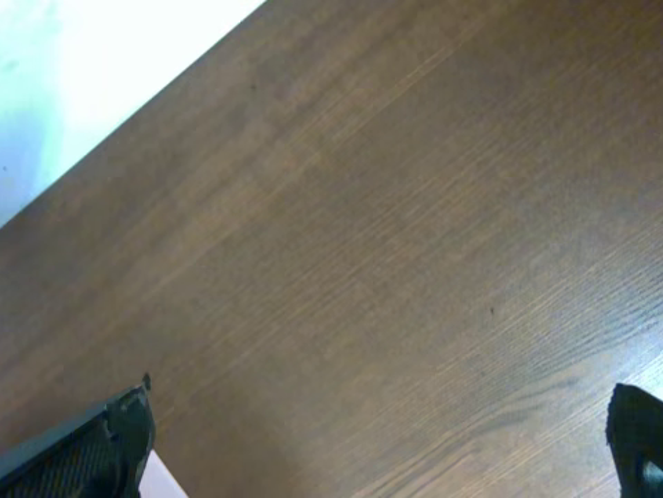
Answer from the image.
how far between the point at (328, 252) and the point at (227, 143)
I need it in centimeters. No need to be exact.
14
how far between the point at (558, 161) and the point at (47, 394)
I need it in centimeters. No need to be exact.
50
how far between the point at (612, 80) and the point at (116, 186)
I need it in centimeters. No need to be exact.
44
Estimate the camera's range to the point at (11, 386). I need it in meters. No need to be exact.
0.45
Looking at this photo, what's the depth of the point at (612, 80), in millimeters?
340
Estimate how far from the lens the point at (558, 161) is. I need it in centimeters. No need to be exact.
35
